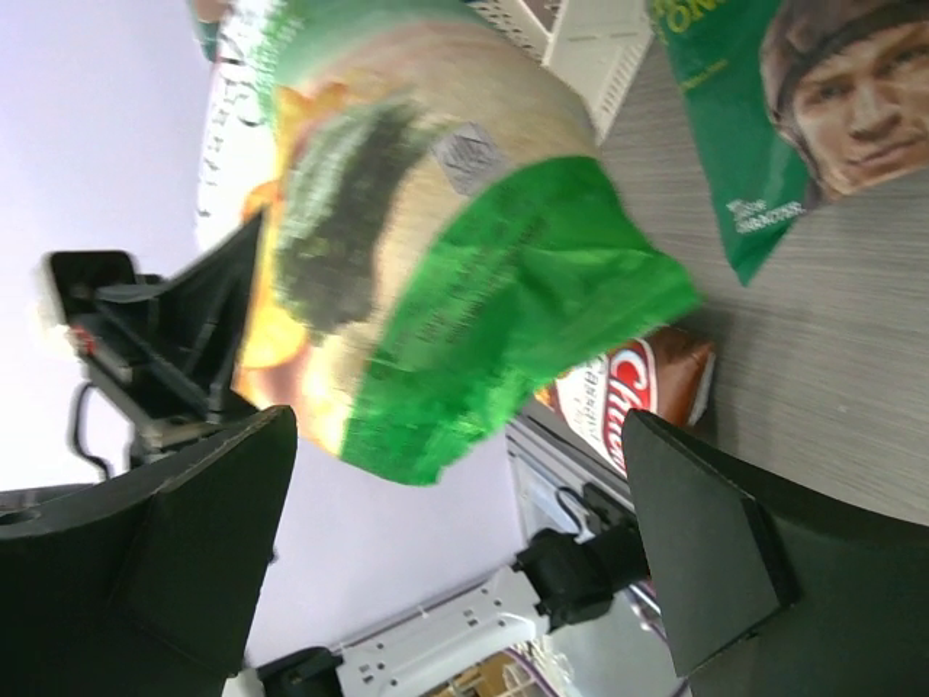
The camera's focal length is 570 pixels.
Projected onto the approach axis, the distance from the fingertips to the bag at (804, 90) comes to 157 millimetres.
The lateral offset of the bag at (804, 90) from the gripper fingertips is 147 millimetres right.
